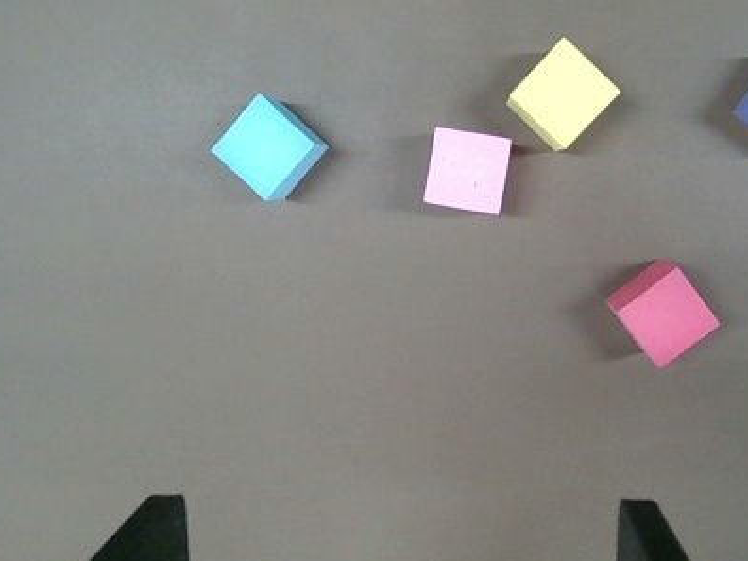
the pink block at (469, 163) breadth: 60 mm.
viewer distance to the yellow block at (565, 91): 560 mm.
object width the red-pink block at (658, 305): 61 mm.
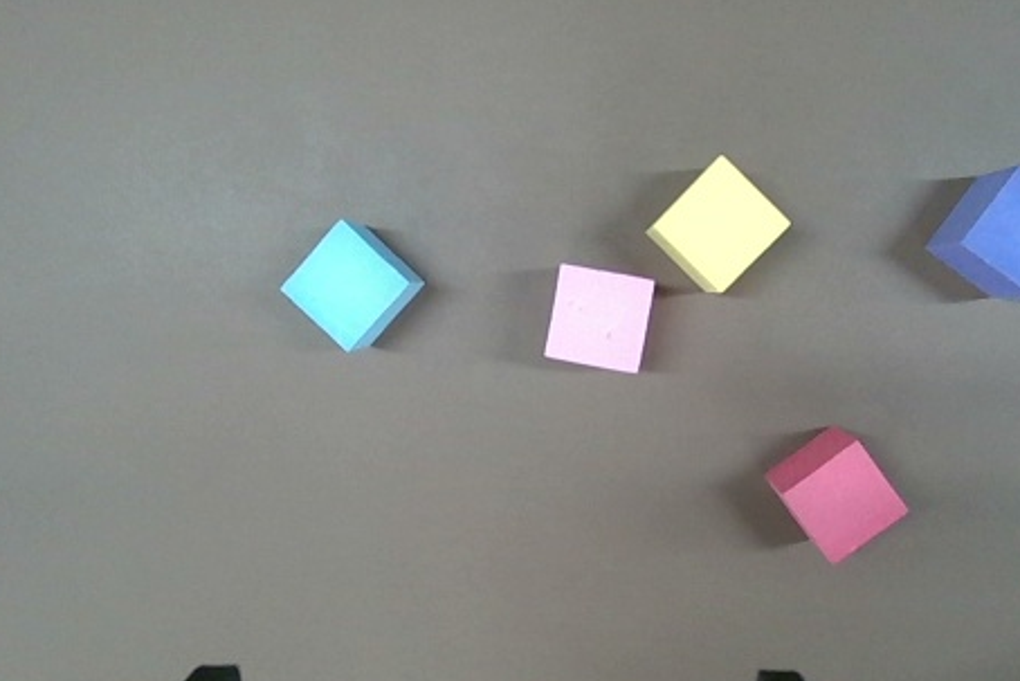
viewer distance to the yellow block at (722, 223): 537 mm.
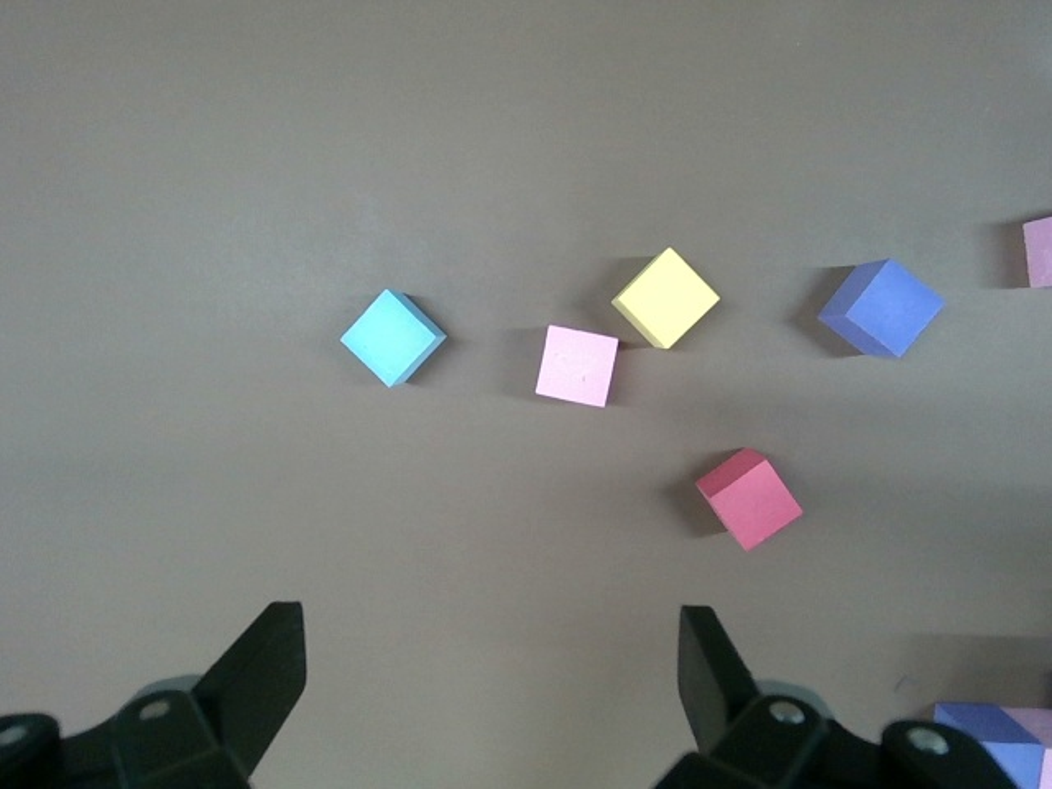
viewer distance to the yellow block at (666, 299): 531 mm.
